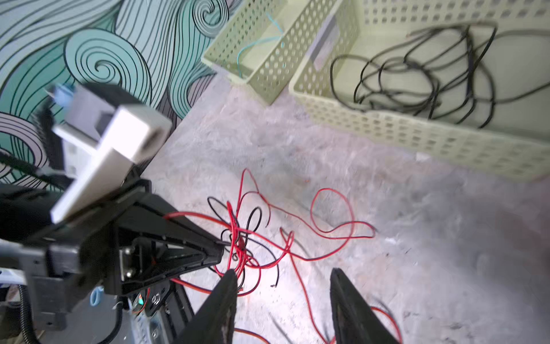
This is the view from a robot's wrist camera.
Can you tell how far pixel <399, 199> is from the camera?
25.2 centimetres
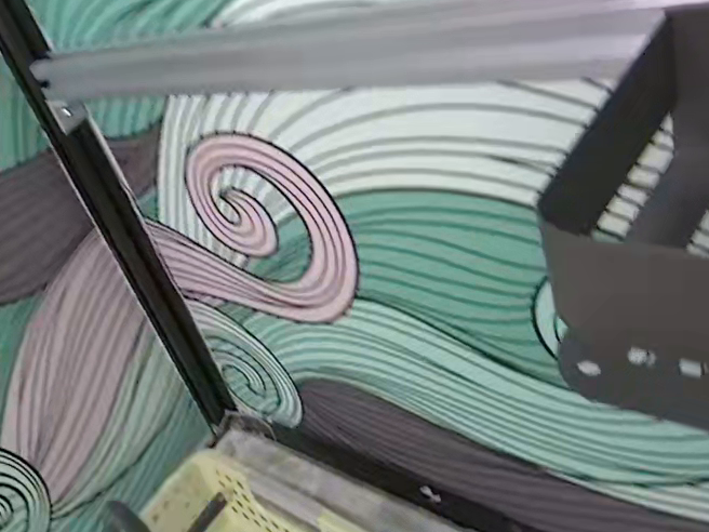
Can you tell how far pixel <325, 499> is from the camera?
64.7 centimetres
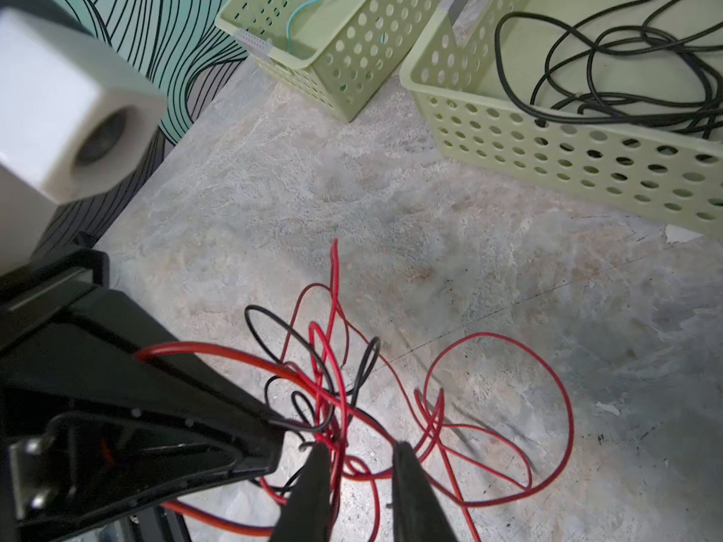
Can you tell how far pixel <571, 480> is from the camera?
19.6 centimetres
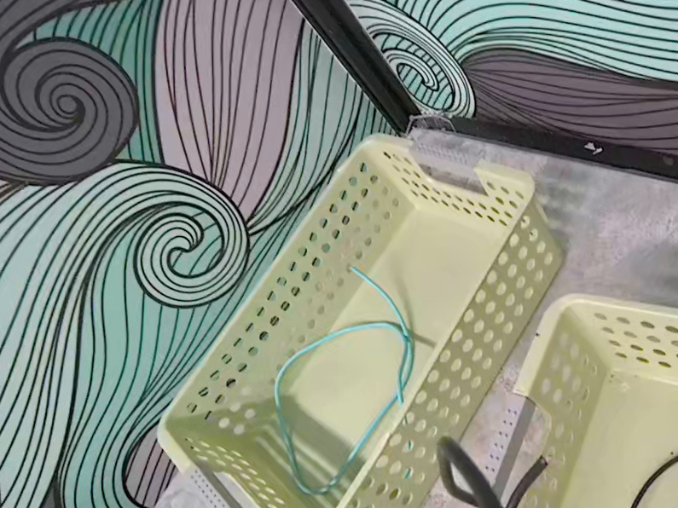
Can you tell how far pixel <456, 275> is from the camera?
49.8 centimetres
